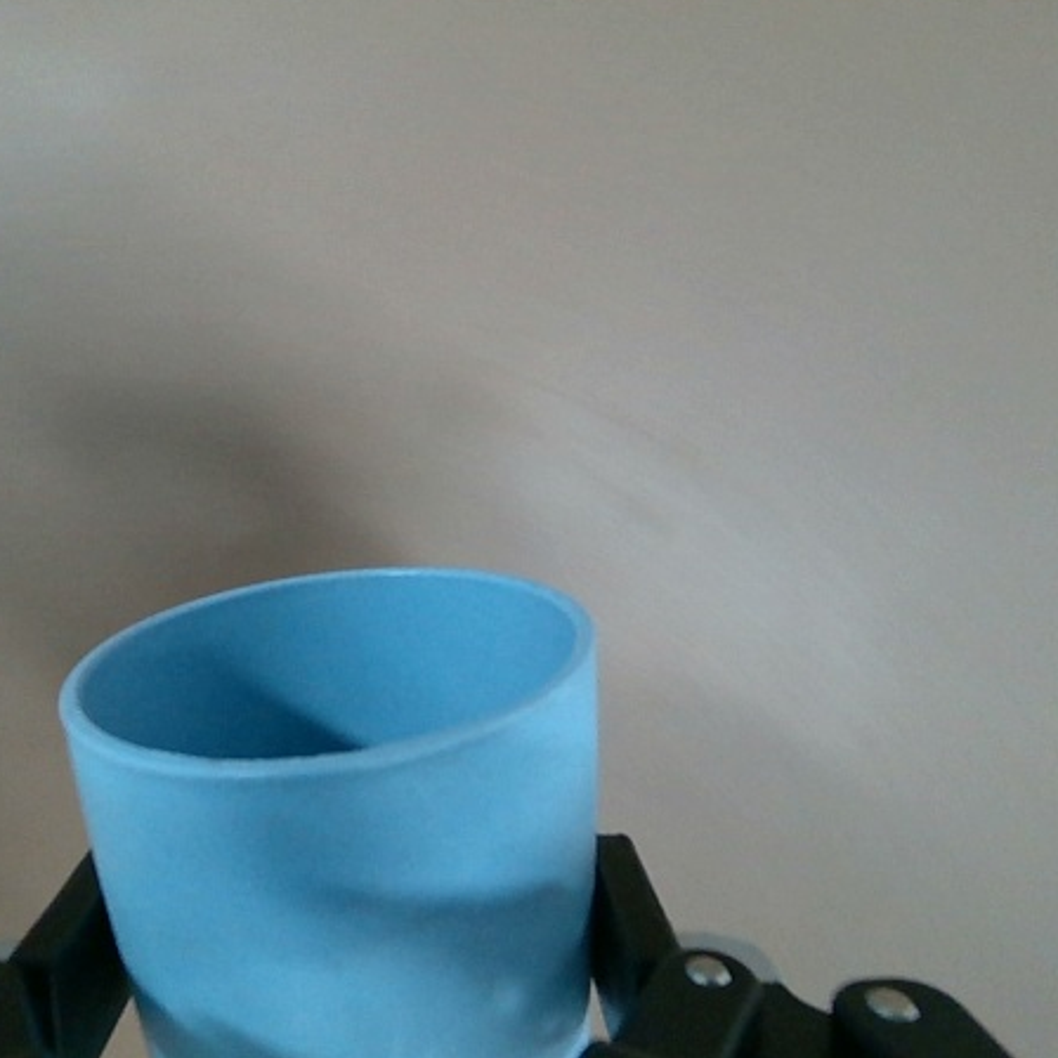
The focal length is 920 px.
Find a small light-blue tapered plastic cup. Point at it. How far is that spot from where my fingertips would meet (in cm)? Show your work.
Where the fingertips would meet: pixel (366, 867), depth: about 16.4 cm
Small light-blue tapered plastic cup: pixel (338, 768), depth: about 10.6 cm
Forward = object depth - fingertip depth = 10.6 - 16.4 = -5.8 cm
Right of the fingertips: about 0.1 cm
Down from the fingertips: about -3.3 cm
Distance = sqrt(forward^2 + right^2 + down^2) = sqrt((-5.8)^2 + 0.1^2 + (-3.3)^2) = 6.7 cm
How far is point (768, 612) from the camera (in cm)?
28.0
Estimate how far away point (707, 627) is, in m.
0.281
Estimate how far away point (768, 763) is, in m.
0.285
